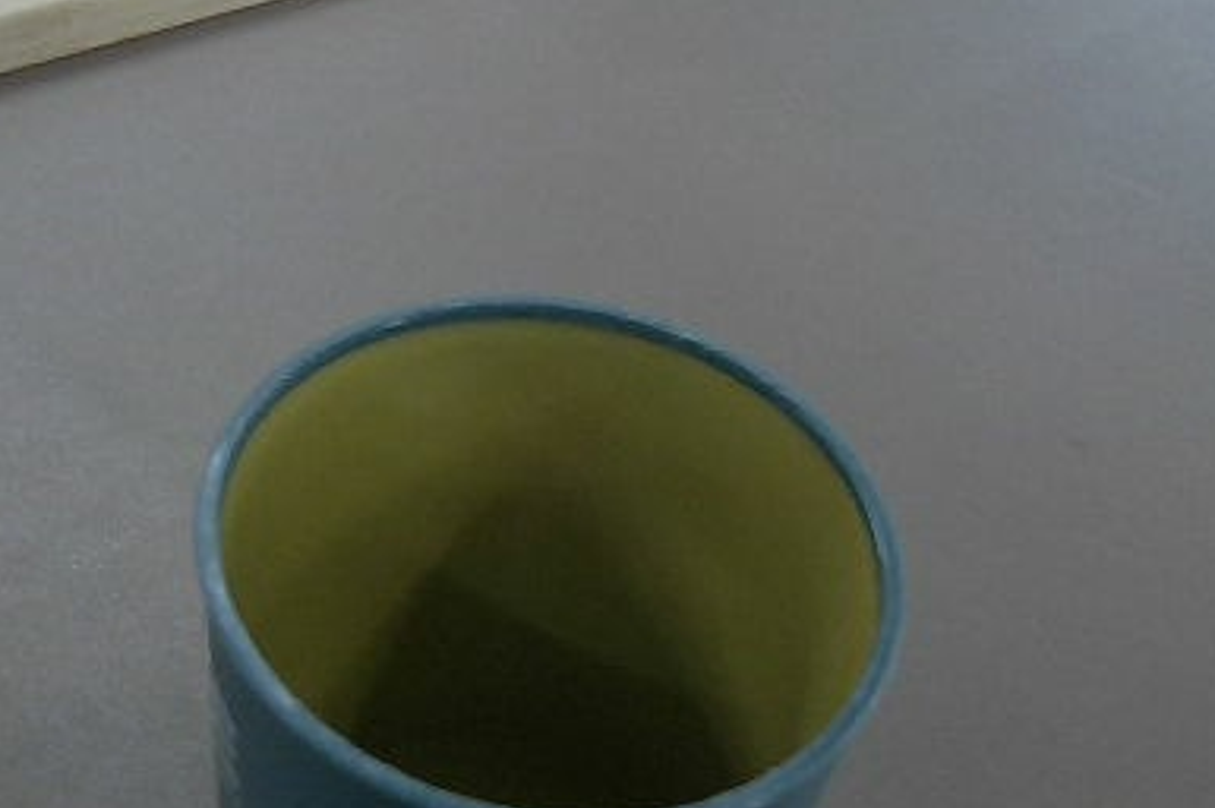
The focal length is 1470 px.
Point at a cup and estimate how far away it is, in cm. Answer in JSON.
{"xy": [550, 582], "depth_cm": 23.0}
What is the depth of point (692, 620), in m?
0.218
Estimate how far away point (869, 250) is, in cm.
39.8
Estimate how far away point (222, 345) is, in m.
0.333
